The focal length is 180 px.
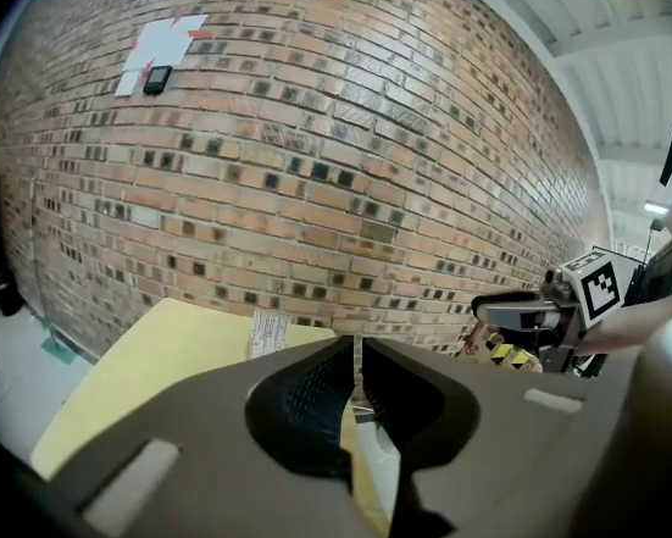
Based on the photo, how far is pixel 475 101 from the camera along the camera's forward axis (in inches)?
15.85

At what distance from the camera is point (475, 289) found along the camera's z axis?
72.6cm

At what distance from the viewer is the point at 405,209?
21.14 inches

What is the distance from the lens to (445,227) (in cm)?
58.2

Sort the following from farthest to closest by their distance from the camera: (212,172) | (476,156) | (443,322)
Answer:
(443,322) → (476,156) → (212,172)

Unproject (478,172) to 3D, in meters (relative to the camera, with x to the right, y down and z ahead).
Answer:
(0.532, -0.357, 0.515)

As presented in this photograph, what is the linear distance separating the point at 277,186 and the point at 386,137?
1.125 ft

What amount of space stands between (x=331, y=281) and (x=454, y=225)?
0.492m

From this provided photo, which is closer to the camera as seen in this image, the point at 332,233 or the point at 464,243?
the point at 332,233

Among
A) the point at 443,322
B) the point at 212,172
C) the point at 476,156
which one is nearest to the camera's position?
the point at 212,172

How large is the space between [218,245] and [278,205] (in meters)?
0.218

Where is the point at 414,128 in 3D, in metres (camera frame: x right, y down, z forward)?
(0.232, -0.429, 0.438)

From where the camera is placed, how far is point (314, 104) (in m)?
0.387

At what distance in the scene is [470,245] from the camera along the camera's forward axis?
628 mm

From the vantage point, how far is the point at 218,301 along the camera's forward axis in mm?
570

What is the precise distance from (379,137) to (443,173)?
0.252 meters

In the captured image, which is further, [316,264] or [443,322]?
[443,322]

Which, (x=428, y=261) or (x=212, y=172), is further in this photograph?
(x=428, y=261)

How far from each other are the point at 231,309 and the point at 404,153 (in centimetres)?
75.1

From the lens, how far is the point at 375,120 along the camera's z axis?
42.1 centimetres

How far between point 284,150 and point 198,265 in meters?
0.431

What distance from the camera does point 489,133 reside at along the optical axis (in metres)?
0.455

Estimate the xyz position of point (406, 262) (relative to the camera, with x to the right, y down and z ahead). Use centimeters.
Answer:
(24.6, -1.9, 61.2)
